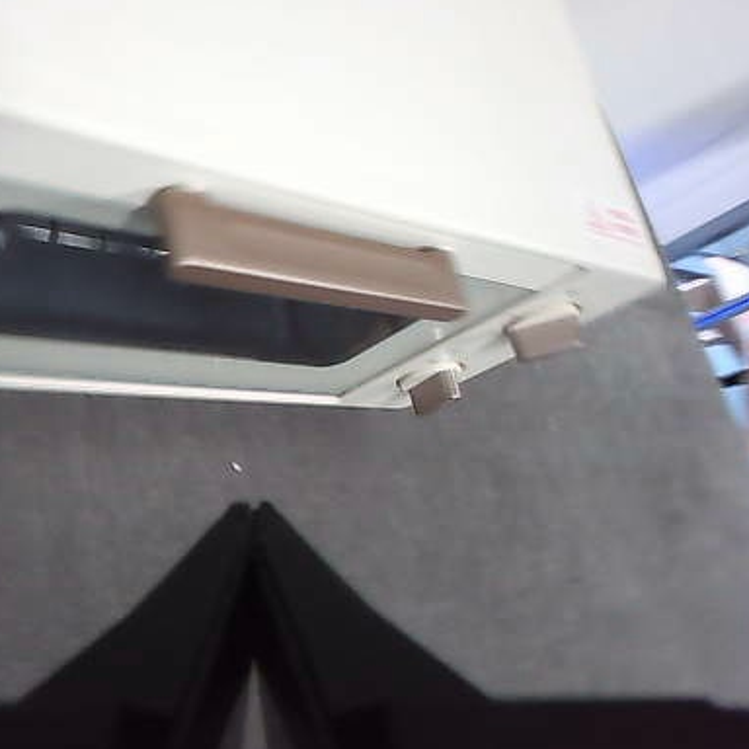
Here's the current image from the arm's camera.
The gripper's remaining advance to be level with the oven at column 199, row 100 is 0.18 m.
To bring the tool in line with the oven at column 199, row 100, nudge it left.
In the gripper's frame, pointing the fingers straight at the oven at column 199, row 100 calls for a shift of 0.02 m left and 0.05 m up.
